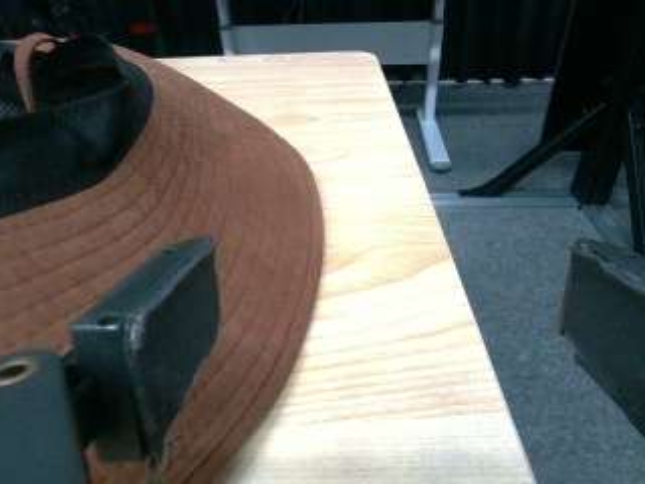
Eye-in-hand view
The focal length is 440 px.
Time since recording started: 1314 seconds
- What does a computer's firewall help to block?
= Unauthorized network traffic.
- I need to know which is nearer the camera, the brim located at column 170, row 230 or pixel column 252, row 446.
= pixel column 252, row 446
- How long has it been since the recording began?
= It has been 1314 seconds since the recording began.
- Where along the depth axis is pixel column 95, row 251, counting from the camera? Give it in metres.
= 0.150
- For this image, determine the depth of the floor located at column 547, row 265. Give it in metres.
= 1.072
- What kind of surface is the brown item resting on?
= A light wood-grain tabletop.
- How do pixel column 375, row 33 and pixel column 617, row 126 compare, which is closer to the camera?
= pixel column 617, row 126
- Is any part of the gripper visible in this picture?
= Yes, both jaws are.
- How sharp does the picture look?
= It looks somewhat soft and low in resolution, with the finer details a little blurry.
